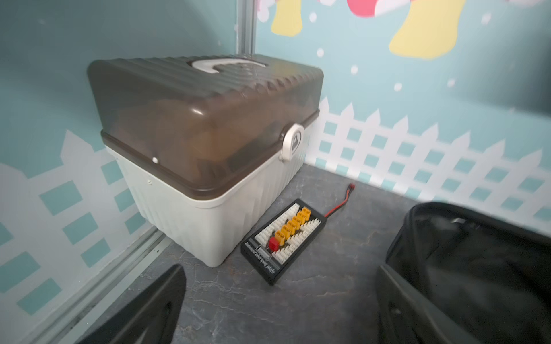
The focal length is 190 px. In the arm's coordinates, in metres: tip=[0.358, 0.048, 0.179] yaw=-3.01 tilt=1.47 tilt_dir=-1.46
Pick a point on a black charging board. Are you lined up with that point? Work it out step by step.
Black charging board: pixel (283, 238)
Going straight down, the gripper lands: below the picture
Gap right in the picture ≈ 0.031 m
Gap up in the picture ≈ 0.136 m
Picture right, in the arm's axes = (cos(yaw), sin(yaw)) = (cos(-3.01), sin(-3.01)) = (-0.991, -0.131)
Picture up, in the arm's axes = (-sin(yaw), cos(yaw)) = (0.131, -0.991)
Move = gap right × picture right + gap up × picture up = 0.031 × (-0.991, -0.131) + 0.136 × (0.131, -0.991) = (-0.013, -0.139) m
Goal = tip + move = (0.358, 0.048) + (-0.013, -0.139) = (0.345, -0.091) m
Distance to move = √((-0.013)² + (-0.139)²) = 0.140 m
Lined up (within 0.02 m)? 0.140 ≥ 0.02, so no
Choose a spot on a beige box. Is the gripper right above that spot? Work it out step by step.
Beige box: pixel (203, 134)
Going straight down, the gripper lands: below the picture
Gap right in the picture ≈ -0.064 m
Gap up in the picture ≈ 0.095 m
Picture right, in the arm's axes = (cos(yaw), sin(yaw)) = (cos(-3.01), sin(-3.01)) = (-0.991, -0.131)
Picture up, in the arm's axes = (-sin(yaw), cos(yaw)) = (0.131, -0.991)
Move = gap right × picture right + gap up × picture up = -0.064 × (-0.991, -0.131) + 0.095 × (0.131, -0.991) = (0.076, -0.086) m
Goal = tip + move = (0.358, 0.048) + (0.076, -0.086) = (0.434, -0.038) m
Distance to move = √(0.076² + (-0.086)²) = 0.115 m
Lined up (within 0.02 m)? 0.115 ≥ 0.02, so no
